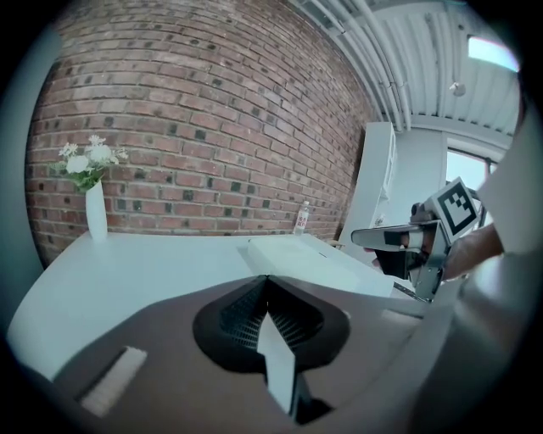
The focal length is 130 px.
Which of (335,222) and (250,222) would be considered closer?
(250,222)

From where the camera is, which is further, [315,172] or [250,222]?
[315,172]

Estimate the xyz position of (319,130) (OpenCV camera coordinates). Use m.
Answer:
(0.325, -0.554, 0.719)

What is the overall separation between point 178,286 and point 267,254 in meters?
0.267

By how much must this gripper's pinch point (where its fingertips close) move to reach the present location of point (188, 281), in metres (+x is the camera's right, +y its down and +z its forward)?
(-0.226, 0.127, 0.179)

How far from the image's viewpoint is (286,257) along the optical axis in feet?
1.306

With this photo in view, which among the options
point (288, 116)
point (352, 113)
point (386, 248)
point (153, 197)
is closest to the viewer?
point (386, 248)

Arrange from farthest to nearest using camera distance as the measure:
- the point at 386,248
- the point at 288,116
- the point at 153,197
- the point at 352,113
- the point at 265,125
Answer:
the point at 352,113 > the point at 288,116 > the point at 265,125 > the point at 153,197 > the point at 386,248

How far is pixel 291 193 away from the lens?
0.748 meters

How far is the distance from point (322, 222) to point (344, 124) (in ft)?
2.867

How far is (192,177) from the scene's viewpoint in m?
0.439

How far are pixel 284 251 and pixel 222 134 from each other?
0.511 metres

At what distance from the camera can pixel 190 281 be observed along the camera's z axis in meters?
0.292

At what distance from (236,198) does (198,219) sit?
189 mm

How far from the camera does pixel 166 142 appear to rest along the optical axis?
34.6cm

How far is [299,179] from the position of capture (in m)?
0.746

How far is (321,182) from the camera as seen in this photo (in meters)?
0.884

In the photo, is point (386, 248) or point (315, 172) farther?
point (315, 172)

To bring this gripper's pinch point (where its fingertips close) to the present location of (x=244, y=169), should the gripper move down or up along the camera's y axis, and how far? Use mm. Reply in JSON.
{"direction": "up", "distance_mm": 261}

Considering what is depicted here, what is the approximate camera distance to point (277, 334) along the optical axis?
0.215 meters

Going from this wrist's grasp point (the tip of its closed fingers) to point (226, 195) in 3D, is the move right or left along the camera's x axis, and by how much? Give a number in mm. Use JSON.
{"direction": "left", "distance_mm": 198}

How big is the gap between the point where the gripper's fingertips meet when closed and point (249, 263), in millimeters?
367

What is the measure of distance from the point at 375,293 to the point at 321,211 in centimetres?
71.3

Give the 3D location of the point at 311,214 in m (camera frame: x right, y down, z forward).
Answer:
(0.313, -0.010, 0.927)

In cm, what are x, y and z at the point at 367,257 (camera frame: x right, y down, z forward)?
(91.8, 39.4, 99.7)

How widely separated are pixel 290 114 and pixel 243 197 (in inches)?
19.95

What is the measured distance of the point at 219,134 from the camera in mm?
439
